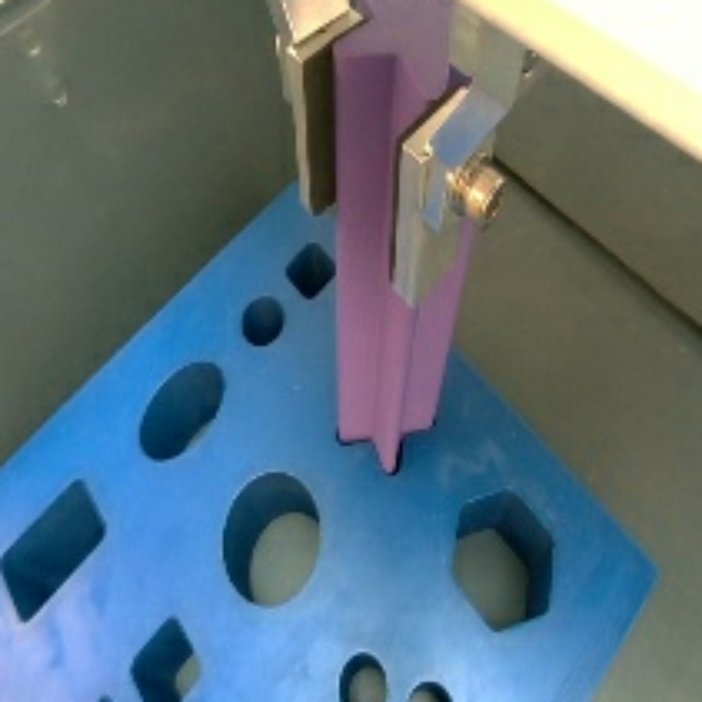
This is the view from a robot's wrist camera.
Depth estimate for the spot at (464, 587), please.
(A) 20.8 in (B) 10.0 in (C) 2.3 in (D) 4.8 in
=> (B) 10.0 in
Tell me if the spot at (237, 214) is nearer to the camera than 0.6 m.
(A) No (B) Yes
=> (B) Yes
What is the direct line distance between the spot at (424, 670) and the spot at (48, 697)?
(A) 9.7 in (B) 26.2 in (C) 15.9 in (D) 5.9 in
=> (D) 5.9 in
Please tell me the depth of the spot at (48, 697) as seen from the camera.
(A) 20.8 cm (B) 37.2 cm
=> (A) 20.8 cm
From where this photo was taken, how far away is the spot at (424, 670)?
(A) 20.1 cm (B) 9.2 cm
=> (A) 20.1 cm
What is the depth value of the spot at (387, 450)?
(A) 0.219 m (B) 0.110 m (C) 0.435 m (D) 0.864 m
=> (A) 0.219 m
